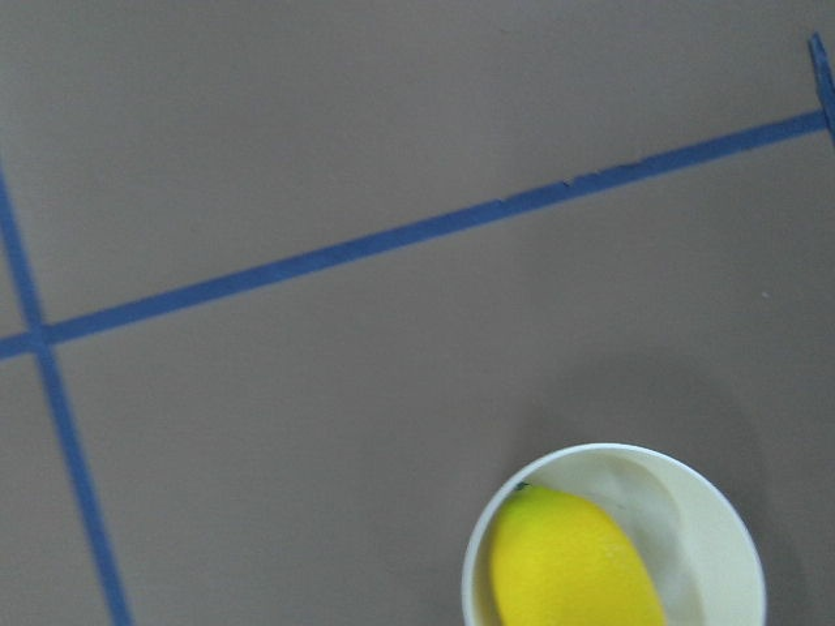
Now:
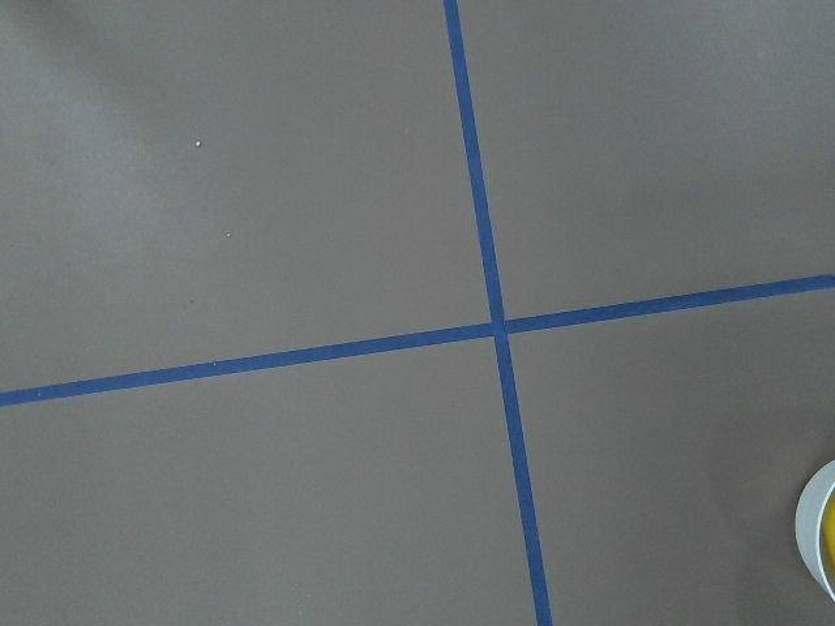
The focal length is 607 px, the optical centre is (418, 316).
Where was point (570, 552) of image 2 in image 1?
out of view
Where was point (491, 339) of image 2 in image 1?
[29, 357]
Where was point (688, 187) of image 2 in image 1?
[289, 95]
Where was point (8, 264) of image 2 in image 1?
out of view
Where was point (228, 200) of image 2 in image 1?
out of view
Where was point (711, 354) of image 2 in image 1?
[342, 336]
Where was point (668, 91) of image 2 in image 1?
out of view
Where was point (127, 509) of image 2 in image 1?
out of view
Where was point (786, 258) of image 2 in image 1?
[437, 183]
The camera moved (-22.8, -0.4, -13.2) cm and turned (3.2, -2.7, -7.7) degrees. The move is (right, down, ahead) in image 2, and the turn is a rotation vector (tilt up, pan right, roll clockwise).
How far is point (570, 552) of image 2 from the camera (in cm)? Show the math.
In image 1: out of view, so can't triangulate
Depth ≈ 41.3 cm
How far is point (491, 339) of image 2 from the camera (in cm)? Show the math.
In image 1: (29, 357)
Lens distortion: small
Without the rotation = (29, 357) rotated by (-3.2, 2.7, 7.7) degrees = (63, 340)
Parallax in x = 63 - 491 = -428 px
Pixels from centre = 63 - 418 = -355 px
Depth = (focal length × move right - pixels from centre × move ahead) / parallax = (607 × (-22.8) - (-355) × (-13.2)) / (-428) = (-13839.6 - 4686) / (-428) = -18525.6 / (-428) = 43.3 cm
